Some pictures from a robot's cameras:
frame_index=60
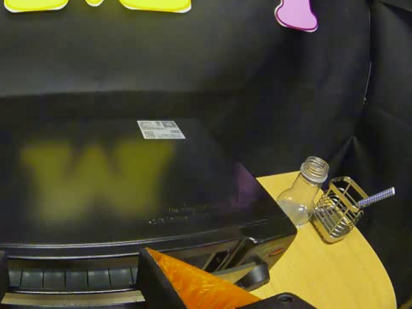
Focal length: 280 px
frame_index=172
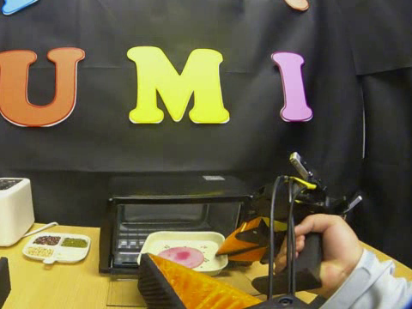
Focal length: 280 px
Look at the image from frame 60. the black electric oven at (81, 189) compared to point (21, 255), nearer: Point (21, 255).
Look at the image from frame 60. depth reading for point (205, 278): 120 mm.
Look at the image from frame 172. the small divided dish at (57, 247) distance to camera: 526 mm.
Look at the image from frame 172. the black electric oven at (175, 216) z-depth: 707 mm.
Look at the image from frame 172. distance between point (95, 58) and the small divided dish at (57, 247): 647 mm.
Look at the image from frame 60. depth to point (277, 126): 675 mm.
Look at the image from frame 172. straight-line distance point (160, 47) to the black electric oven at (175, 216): 601 mm.
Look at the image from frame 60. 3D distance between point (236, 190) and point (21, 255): 158 mm.
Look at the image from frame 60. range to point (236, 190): 214 mm.
